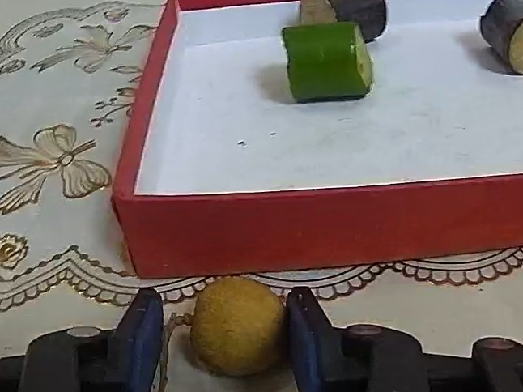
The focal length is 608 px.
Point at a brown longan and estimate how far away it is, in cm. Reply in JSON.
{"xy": [237, 326], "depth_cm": 14.2}
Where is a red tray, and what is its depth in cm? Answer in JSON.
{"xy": [439, 205], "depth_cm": 16.8}
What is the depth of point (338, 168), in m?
0.23
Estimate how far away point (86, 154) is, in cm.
26.1
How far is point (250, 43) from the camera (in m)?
0.33
